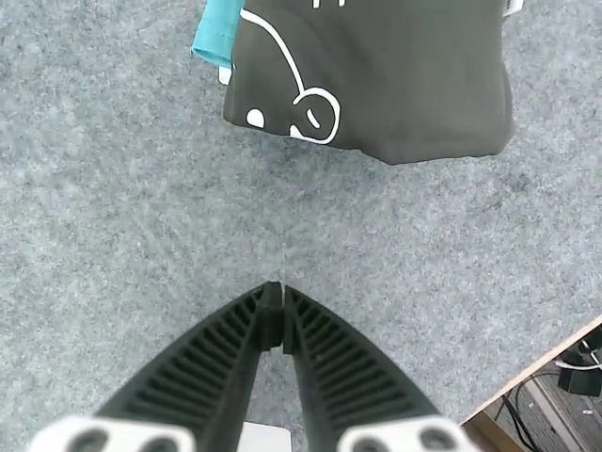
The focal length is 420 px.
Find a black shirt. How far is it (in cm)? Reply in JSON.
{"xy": [376, 76], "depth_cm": 20.9}
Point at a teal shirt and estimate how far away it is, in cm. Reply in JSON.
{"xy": [212, 34], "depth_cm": 22.8}
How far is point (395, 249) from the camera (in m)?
0.271
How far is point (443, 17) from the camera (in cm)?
20.2
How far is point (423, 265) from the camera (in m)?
0.272
